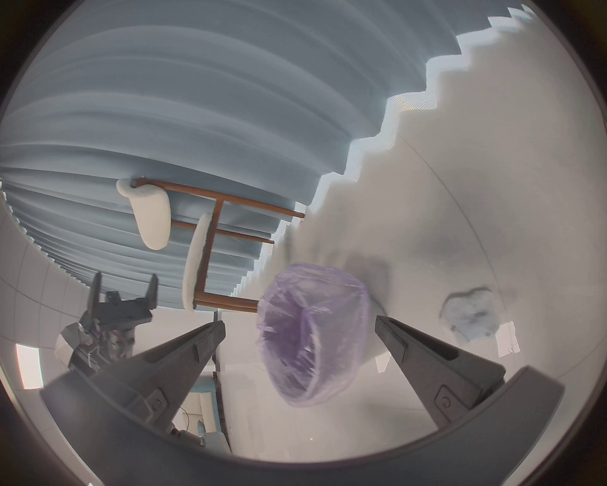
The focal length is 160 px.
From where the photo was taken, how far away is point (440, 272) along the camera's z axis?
0.26 m

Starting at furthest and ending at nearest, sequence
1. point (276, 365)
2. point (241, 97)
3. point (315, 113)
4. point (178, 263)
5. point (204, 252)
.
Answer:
point (178, 263) > point (204, 252) > point (315, 113) > point (241, 97) > point (276, 365)

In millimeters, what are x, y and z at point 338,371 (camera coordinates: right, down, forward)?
(51, 184, 195)

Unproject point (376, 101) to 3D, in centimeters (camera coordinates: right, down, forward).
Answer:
(21.9, -42.0, 36.8)

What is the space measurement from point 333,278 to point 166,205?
2.379 ft

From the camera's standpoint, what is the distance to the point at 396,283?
1.132 feet

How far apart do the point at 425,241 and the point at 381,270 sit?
5.13 inches

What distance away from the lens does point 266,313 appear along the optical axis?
0.36 metres

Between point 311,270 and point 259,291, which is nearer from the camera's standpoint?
point 311,270

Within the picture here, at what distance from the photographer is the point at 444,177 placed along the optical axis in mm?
272

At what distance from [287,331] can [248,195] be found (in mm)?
527

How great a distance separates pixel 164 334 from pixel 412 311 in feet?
12.76

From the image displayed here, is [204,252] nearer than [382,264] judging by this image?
No

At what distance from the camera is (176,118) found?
0.36m

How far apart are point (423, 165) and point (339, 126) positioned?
0.30 metres

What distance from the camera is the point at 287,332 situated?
0.32 m

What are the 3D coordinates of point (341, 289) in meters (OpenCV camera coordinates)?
(0.058, 0.068, 0.233)

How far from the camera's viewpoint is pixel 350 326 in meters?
0.21

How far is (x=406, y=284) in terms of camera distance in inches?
12.74

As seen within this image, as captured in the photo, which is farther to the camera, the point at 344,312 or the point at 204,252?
the point at 204,252

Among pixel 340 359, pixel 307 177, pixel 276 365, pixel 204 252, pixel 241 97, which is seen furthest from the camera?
pixel 307 177

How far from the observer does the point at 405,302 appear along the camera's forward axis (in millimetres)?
315

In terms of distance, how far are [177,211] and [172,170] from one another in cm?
26.9
